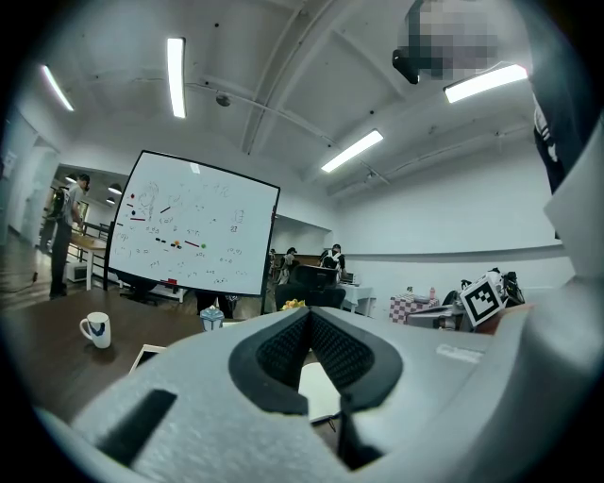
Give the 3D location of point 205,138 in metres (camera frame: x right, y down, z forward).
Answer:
(-2.207, -2.251, 2.365)

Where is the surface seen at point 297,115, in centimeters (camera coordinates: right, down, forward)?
(-12.6, -210.5, 195.6)

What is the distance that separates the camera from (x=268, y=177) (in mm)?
3135

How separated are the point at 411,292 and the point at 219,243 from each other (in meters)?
2.842

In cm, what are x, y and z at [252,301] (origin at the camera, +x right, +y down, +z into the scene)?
(-116.8, 137.0, 290.7)

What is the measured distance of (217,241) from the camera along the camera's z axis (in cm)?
89.6

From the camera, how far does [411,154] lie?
200.4 cm

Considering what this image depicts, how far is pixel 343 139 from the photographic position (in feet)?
7.509

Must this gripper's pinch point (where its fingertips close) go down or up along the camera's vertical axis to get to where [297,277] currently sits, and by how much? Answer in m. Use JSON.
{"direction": "down", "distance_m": 0.204}

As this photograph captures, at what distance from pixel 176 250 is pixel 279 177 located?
299.1 cm

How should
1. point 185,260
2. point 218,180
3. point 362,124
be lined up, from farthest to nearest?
point 362,124 → point 218,180 → point 185,260

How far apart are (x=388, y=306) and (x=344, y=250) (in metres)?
1.694

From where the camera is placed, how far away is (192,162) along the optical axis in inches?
32.07

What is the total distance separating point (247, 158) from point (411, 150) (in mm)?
3407

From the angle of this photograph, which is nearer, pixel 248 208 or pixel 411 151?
pixel 248 208

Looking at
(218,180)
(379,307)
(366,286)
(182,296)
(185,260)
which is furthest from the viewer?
(366,286)

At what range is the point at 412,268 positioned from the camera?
218.9cm

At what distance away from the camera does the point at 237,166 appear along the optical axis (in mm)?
2769

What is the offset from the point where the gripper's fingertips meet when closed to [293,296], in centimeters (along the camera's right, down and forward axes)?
(-9.0, 33.1, 80.8)

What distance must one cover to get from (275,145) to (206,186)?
2.521m

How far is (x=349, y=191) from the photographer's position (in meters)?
3.572

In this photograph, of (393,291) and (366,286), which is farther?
(366,286)

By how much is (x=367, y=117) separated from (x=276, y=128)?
165.5cm

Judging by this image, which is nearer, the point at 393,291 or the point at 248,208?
the point at 248,208

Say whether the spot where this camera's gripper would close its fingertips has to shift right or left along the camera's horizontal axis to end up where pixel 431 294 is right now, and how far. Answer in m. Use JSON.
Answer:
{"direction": "right", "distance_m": 2.061}

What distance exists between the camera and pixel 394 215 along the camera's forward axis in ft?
8.581

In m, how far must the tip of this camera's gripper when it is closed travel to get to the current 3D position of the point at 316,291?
0.840
